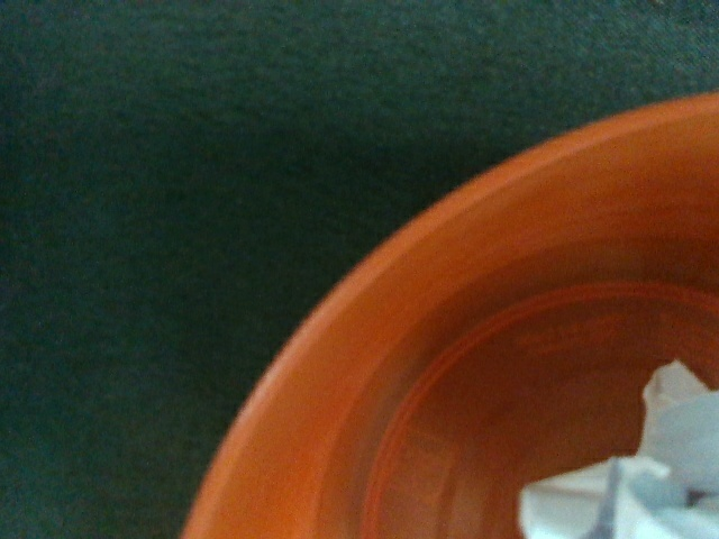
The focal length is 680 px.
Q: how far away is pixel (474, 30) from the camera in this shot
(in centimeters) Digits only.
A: 11.0
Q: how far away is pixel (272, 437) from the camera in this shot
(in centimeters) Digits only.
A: 7.0
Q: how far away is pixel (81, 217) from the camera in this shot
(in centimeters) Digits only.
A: 11.1
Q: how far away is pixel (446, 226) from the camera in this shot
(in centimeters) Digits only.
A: 6.3
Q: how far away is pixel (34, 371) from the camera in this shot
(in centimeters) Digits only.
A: 11.1
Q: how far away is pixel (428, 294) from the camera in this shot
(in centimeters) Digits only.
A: 9.0
